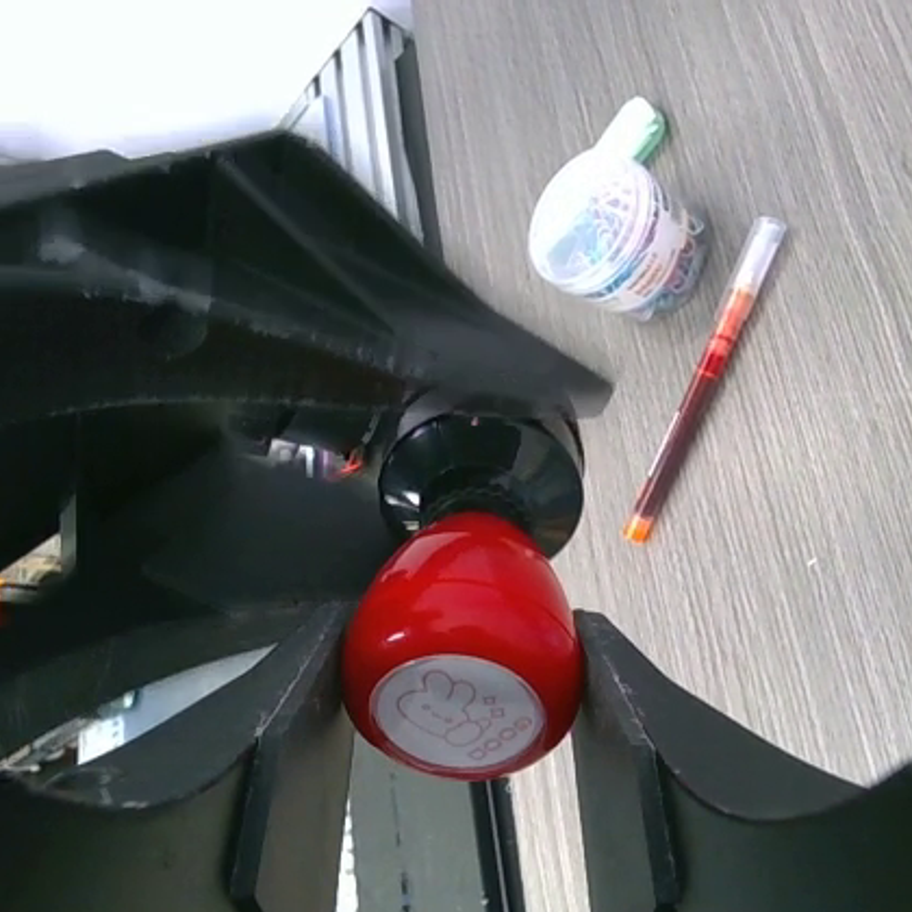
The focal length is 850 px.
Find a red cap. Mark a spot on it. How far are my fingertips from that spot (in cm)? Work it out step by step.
Where the fingertips would meet: pixel (467, 623), depth: about 14.9 cm
Red cap: pixel (463, 652), depth: about 11.3 cm
Forward = object depth - fingertip depth = 11.3 - 14.9 = -3.6 cm
Right of the fingertips: about 0.0 cm
Down from the fingertips: about 0.0 cm
Straight-line distance = sqrt(forward^2 + right^2 + down^2) = sqrt((-3.6)^2 + 0.0^2 + 0.0^2) = 3.6 cm
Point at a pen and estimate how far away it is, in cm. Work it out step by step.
Pixel: (763, 244)
Opposite edges: (634, 542), (772, 220)
Size in the image = sqrt((772 - 634)^2 + (542 - 220)^2) = 350 px
True size: about 14.1 cm
Distance = focal length * true size / size in the image = 850 * 14.1 / 350 = 34.2 cm
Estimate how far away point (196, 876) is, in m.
0.060
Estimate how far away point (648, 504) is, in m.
0.366
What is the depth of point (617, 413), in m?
0.392
